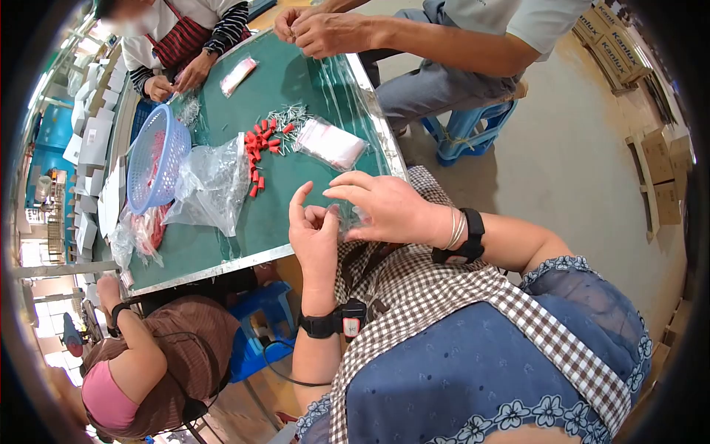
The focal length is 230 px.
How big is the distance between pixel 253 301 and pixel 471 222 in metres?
0.916

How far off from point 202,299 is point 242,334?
0.742 feet

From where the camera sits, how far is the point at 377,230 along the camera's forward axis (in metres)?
0.295

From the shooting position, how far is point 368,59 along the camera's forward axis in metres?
0.649

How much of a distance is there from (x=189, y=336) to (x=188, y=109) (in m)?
0.676

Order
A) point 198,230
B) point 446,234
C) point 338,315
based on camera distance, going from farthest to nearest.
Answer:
point 198,230, point 338,315, point 446,234

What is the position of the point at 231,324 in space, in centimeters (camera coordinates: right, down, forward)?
(-41.9, 35.0, 62.6)

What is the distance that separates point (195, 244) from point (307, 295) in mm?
344

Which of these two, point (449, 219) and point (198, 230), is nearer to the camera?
point (449, 219)

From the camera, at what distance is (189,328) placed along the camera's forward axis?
48.9 centimetres

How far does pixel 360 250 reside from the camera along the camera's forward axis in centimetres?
56.6

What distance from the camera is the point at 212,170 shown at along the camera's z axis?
358 mm

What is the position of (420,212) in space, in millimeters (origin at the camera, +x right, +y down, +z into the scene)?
(82, -10, 277)

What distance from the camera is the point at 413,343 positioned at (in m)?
0.191

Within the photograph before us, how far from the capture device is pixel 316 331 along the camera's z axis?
29.4 centimetres

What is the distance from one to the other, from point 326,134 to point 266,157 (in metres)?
0.135

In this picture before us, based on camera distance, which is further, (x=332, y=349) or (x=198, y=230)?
(x=198, y=230)

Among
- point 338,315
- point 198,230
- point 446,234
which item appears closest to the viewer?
point 446,234

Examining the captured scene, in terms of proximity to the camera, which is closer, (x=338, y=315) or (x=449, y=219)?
(x=449, y=219)

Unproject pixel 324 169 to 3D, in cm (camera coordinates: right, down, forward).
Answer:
(-5.2, -8.8, 37.6)

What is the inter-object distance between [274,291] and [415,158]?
948mm

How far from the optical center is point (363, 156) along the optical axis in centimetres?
37.0

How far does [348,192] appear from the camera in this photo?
27.0 cm
